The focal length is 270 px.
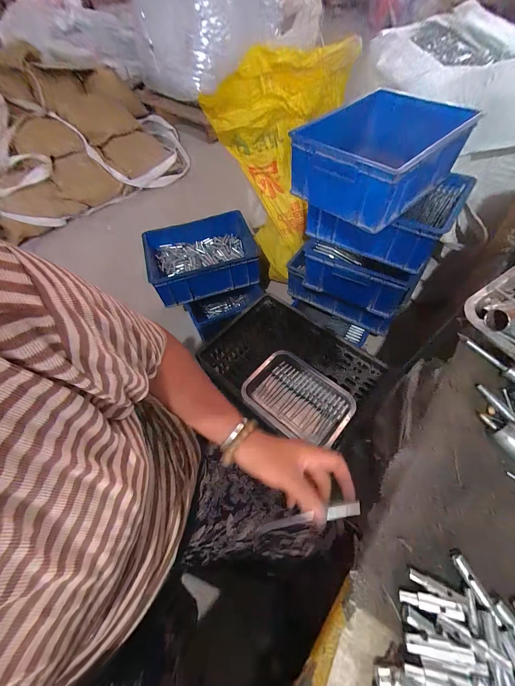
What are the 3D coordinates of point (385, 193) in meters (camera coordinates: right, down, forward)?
(0.239, -0.280, 0.496)

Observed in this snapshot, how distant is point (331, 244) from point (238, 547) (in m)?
0.732

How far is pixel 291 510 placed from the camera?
1.368 feet

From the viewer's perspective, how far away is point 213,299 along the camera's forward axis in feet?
4.097

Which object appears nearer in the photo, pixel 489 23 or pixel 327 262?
pixel 327 262

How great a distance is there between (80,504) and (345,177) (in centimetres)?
64.1

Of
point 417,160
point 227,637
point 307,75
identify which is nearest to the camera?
point 417,160

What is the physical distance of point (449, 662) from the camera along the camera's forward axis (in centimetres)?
22.3

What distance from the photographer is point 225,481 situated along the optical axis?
43.9cm

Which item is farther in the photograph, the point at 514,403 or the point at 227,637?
the point at 227,637

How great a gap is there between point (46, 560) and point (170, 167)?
2146mm

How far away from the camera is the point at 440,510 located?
288 mm

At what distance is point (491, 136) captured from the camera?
71.7 centimetres

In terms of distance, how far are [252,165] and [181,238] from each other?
43.3 centimetres

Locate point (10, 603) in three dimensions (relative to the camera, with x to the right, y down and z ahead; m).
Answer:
(-0.180, 0.189, 0.193)

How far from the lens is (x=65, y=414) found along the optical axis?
21.5cm

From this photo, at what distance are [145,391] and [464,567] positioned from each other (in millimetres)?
370

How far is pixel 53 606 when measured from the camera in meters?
0.219

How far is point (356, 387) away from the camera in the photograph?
2.431 ft

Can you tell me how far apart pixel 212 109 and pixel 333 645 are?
1109 mm

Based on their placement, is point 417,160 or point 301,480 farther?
point 417,160

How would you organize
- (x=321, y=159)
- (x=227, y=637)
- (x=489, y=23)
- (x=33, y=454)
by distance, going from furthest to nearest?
1. (x=489, y=23)
2. (x=227, y=637)
3. (x=321, y=159)
4. (x=33, y=454)

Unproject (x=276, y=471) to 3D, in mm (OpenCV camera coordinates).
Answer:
(23, 158, 327)
